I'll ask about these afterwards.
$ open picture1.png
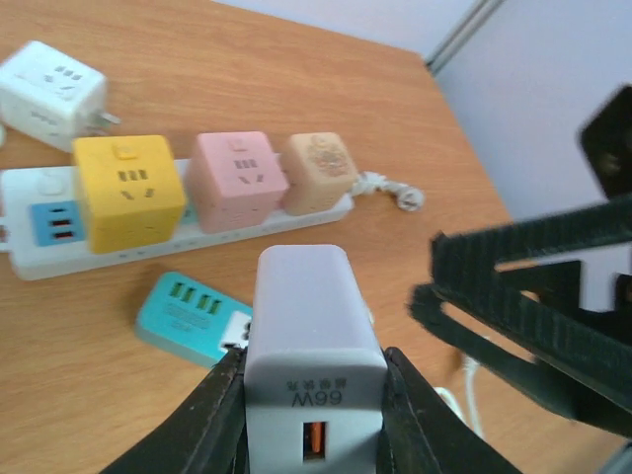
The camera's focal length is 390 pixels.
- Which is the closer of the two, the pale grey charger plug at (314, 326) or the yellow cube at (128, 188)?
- The pale grey charger plug
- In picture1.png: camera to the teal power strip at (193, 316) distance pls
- 28.6 centimetres
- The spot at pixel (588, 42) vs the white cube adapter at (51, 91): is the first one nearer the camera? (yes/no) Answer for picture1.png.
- No
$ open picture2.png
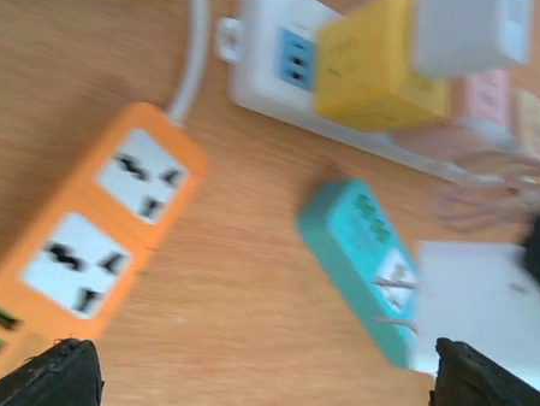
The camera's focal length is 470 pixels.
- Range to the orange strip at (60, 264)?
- 18.9 centimetres
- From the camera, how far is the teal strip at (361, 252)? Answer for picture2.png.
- 31.2 centimetres
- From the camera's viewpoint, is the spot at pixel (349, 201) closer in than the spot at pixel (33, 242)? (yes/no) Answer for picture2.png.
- No
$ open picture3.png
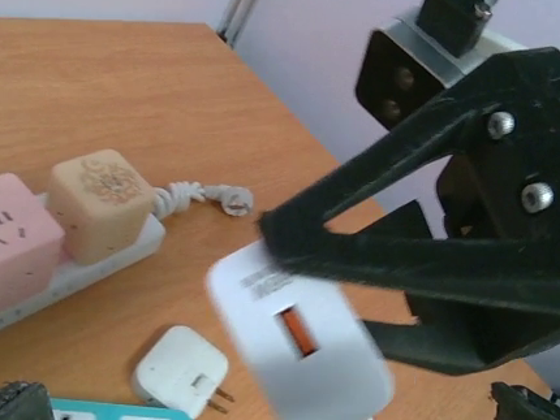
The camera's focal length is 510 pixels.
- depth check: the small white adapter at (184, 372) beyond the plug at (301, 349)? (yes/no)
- Yes
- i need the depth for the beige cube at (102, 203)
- 34.1 centimetres
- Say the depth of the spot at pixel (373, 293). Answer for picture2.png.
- 31.7 centimetres
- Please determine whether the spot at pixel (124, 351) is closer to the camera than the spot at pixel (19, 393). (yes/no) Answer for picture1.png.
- No
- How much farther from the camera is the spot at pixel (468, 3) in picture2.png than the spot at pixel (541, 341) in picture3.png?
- 8.7 centimetres
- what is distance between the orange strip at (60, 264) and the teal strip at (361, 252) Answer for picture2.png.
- 19.0 centimetres
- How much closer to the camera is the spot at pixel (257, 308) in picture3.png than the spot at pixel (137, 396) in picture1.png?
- 14.8 centimetres
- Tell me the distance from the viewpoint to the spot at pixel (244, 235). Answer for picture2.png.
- 28.9 centimetres
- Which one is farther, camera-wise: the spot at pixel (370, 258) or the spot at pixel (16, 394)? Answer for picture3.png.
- The spot at pixel (370, 258)
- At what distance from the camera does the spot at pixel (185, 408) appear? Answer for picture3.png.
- 34.8 centimetres
